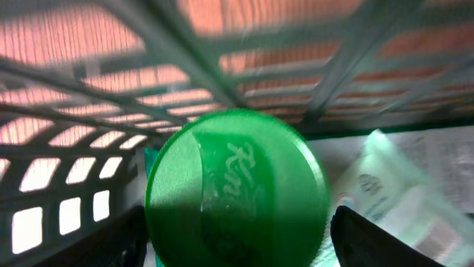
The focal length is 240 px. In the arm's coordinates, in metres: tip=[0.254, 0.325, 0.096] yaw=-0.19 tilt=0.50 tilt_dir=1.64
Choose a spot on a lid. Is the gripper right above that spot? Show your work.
Lid: at (238, 199)
Where the gripper would land: (236, 218)
Gap right in the picture ≈ 0.003 m
Gap up in the picture ≈ 0.011 m
Picture right, in the arm's axes = (cos(yaw), sin(yaw)) = (cos(-0.19), sin(-0.19)) = (0.982, -0.189)
Picture up, in the arm's axes = (-sin(yaw), cos(yaw)) = (0.189, 0.982)
Move = gap right · picture right + gap up · picture up = 0.003 · (0.982, -0.189) + 0.011 · (0.189, 0.982) = (0.005, 0.010) m
Target = tip + move = (0.254, 0.325) + (0.005, 0.010) = (0.259, 0.335) m
Distance to move = √(0.005² + 0.010²) = 0.011 m
Lined up (within 0.02 m)? 0.011 < 0.02, so yes
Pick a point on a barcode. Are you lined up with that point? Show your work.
Barcode: at (440, 242)
Where the gripper would land: (236, 218)
Gap right in the picture ≈ 0.107 m
Gap up in the picture ≈ -0.024 m
Picture right, in the arm's axes = (cos(yaw), sin(yaw)) = (cos(-0.19), sin(-0.19)) = (0.982, -0.189)
Picture up, in the arm's axes = (-sin(yaw), cos(yaw)) = (0.189, 0.982)
Move = gap right · picture right + gap up · picture up = 0.107 · (0.982, -0.189) + (-0.024) · (0.189, 0.982) = (0.101, -0.044) m
Target = tip + move = (0.254, 0.325) + (0.101, -0.044) = (0.355, 0.281) m
Distance to move = √(0.101² + (-0.044)²) = 0.110 m
Lined up (within 0.02 m)? 0.110 ≥ 0.02, so no
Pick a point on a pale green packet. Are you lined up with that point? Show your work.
Pale green packet: at (382, 188)
Where the gripper would land: (236, 218)
Gap right in the picture ≈ 0.077 m
Gap up in the picture ≈ 0.005 m
Picture right, in the arm's axes = (cos(yaw), sin(yaw)) = (cos(-0.19), sin(-0.19)) = (0.982, -0.189)
Picture up, in the arm's axes = (-sin(yaw), cos(yaw)) = (0.189, 0.982)
Move = gap right · picture right + gap up · picture up = 0.077 · (0.982, -0.189) + 0.005 · (0.189, 0.982) = (0.077, -0.010) m
Target = tip + move = (0.254, 0.325) + (0.077, -0.010) = (0.331, 0.315) m
Distance to move = √(0.077² + (-0.010)²) = 0.078 m
Lined up (within 0.02 m)? 0.078 ≥ 0.02, so no
